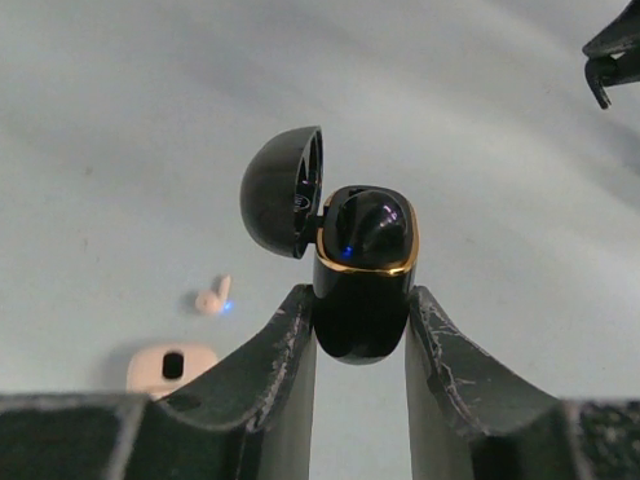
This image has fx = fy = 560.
Pick the farther one: the spot at pixel (533,263) or the spot at pixel (404,263).
1. the spot at pixel (404,263) 2. the spot at pixel (533,263)
Answer: 2
Pick the farther one: the spot at pixel (440,21) or the spot at pixel (97,21).
1. the spot at pixel (97,21) 2. the spot at pixel (440,21)
Answer: 2
what is distance of the spot at pixel (515,219) to the camera
1. 0.467 meters 2. 0.286 meters
Answer: 1
In the actual world, the spot at pixel (533,263) is how far from the spot at pixel (404,263)?
1. 0.369 meters 2. 0.700 meters 3. 0.195 meters
Answer: 1
Find the distance between the spot at pixel (574,131) and the camera.
1. 0.801 meters 2. 0.526 meters
Answer: 2
Say the depth of the spot at pixel (393,126).
1. 0.490 meters 2. 2.147 meters 3. 1.026 meters
Answer: 1
Next, the distance between the spot at pixel (97,21) and the spot at pixel (393,126).
1. 0.140 meters 2. 0.268 meters
Answer: 2
